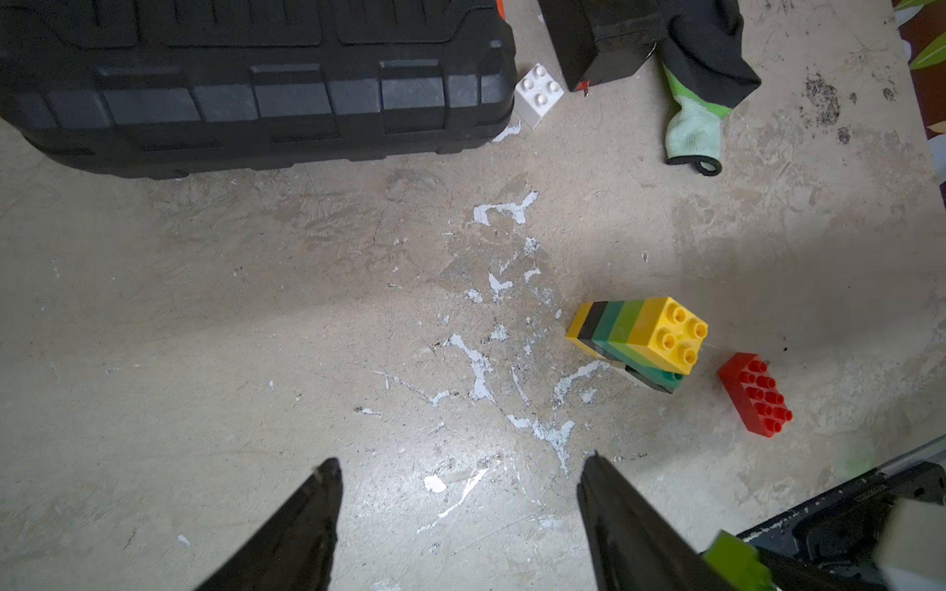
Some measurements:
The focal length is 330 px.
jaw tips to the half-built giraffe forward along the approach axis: 10.1 cm
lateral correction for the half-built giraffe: Right
